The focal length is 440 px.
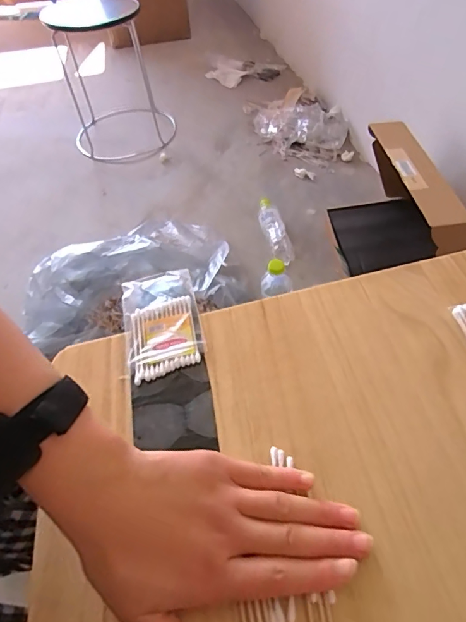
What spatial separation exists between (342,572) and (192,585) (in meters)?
0.087

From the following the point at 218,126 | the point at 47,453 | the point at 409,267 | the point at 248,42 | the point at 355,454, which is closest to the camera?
the point at 47,453

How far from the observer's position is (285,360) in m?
0.384

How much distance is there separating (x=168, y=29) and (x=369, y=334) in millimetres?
2231

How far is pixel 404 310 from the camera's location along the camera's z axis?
1.307 ft

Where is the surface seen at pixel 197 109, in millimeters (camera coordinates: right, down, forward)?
(-144, -820, 1679)

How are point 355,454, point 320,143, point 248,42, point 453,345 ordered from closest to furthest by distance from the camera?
point 355,454
point 453,345
point 320,143
point 248,42

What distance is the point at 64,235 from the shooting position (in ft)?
4.578

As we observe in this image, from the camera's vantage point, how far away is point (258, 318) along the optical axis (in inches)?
16.20

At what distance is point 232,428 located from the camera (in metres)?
0.357

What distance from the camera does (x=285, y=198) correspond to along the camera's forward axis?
4.305 feet

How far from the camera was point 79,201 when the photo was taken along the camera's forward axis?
144.9 centimetres

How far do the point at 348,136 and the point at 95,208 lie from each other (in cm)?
87.0

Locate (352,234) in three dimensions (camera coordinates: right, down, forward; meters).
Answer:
(0.311, -0.203, 1.098)

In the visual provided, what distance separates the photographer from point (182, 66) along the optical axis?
1911mm

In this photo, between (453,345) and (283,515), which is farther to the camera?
(453,345)

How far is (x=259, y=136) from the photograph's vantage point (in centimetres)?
150.7

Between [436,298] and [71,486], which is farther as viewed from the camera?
[436,298]

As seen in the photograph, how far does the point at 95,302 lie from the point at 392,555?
84.2 centimetres

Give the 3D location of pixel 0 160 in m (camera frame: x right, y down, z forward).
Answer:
(-0.858, -0.572, 1.648)

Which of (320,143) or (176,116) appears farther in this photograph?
(176,116)

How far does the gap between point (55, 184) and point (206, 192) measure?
0.553m

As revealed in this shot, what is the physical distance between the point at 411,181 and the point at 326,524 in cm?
67.1
